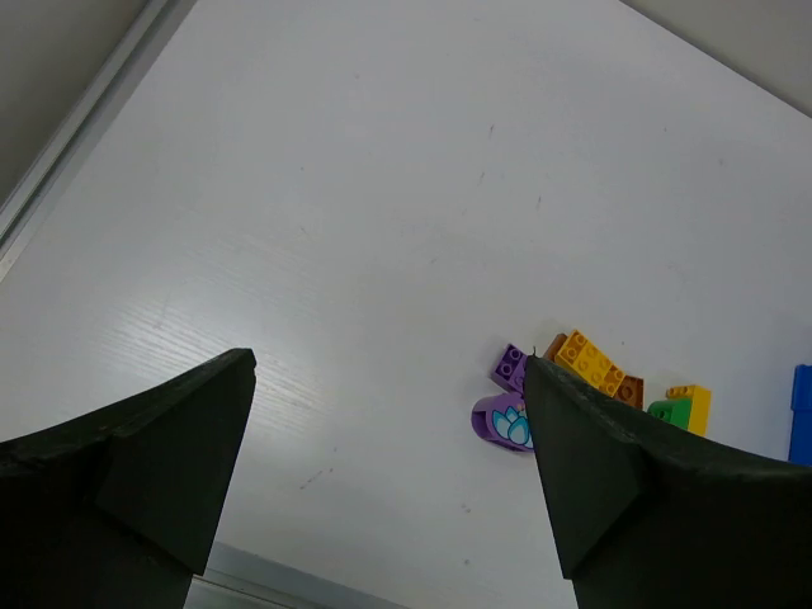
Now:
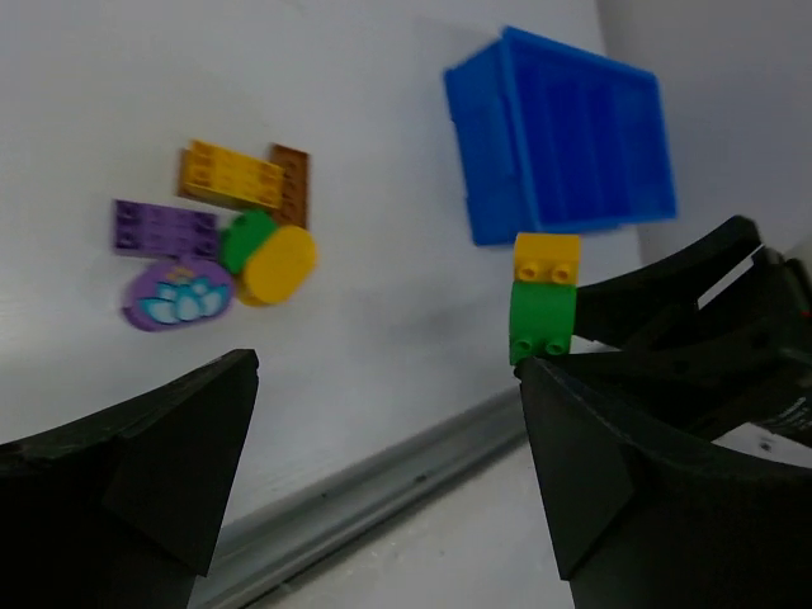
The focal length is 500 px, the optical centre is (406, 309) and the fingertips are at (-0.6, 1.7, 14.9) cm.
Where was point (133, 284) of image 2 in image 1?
[492, 400]
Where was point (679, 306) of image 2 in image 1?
out of view
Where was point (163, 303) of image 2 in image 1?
[505, 421]
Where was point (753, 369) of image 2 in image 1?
out of view
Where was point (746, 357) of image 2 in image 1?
out of view
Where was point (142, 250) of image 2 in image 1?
[509, 382]
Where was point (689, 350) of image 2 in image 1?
out of view
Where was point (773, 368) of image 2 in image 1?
out of view
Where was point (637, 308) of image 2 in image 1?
out of view
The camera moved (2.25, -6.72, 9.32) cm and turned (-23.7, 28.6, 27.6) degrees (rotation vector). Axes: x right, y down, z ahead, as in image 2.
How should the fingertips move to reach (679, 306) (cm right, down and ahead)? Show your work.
Same point in image 1: out of view, so can't triangulate
Estimated depth ~ 27.3 cm
Right of the camera ~ 15.1 cm
Down from the camera ~ -0.1 cm
Offset = (right, down, depth) - fingertips = (15.1, -0.1, 27.3) - (-0.6, 1.7, 14.9) = (15.7, -1.8, 12.4) cm
Would closing now pinch that exact spot? no
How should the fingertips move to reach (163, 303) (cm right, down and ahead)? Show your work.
Same point in image 1: (505, 421)
Lens distortion: small
With the camera's turn undone = (505, 421) rotated by (23.7, -28.6, -27.6) degrees = (246, 217)
Shift in y = 217 - 303 = -86 px
Pixels from centre = 217 - 309 = -92 px
Depth = (focal length * move down - pixels from centre * move ahead) / shift = (500 * (-6.72) - (-92) * 9.32) / (-86) = (-3360 - (-857.44)) / (-86) = -2502.56 / (-86) = 29.1 cm
Right of the camera ~ -14.3 cm
Down from the camera ~ -0.3 cm
Offset = (right, down, depth) - fingertips = (-14.3, -0.3, 29.1) - (-0.6, 1.7, 14.9) = (-13.7, -2.0, 14.2) cm
Would closing now pinch that exact spot? no
